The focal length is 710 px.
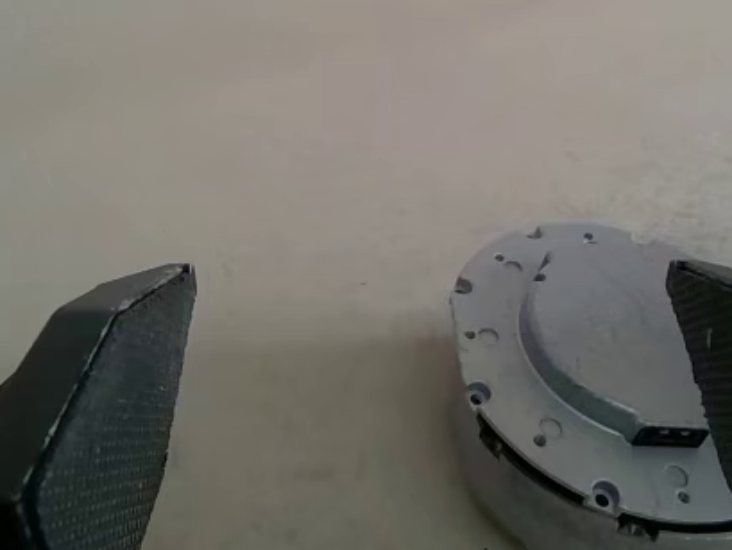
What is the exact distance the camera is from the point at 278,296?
244mm

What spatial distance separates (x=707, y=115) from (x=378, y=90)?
17.1cm

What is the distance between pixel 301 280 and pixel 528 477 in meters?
0.116

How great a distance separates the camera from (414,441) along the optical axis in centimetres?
19.8

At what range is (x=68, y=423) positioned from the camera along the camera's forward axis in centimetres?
6.4

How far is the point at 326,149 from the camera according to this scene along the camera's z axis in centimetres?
32.4

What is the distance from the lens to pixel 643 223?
28.6 cm

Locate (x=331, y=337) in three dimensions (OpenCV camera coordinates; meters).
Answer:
(-0.011, 0.020, 0.229)

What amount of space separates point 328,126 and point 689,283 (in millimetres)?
260

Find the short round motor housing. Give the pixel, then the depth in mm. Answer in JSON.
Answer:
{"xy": [541, 518], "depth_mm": 164}

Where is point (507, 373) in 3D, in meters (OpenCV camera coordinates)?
(0.034, 0.024, 0.174)

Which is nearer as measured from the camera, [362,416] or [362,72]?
[362,416]

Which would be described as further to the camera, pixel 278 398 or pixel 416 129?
pixel 416 129

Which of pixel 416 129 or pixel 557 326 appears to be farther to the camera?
pixel 416 129

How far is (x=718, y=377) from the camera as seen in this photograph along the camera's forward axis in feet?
0.305

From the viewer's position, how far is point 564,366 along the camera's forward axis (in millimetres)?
166

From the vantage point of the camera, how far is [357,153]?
12.66 inches

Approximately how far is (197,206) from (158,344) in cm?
20.4
